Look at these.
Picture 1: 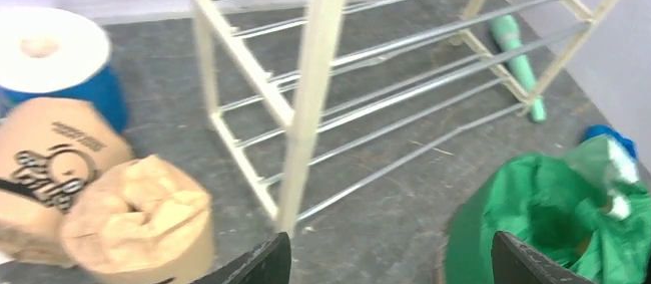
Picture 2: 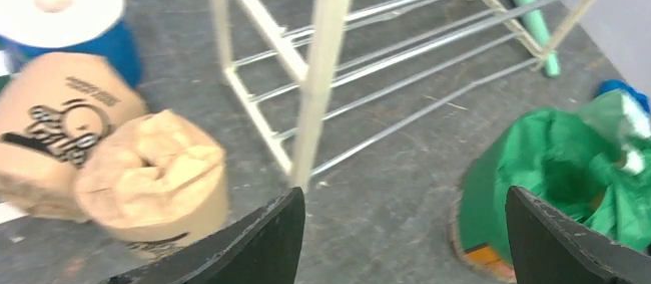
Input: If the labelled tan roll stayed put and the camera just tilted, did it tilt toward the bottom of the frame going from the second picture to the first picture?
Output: No.
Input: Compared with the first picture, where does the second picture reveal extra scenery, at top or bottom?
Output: Bottom.
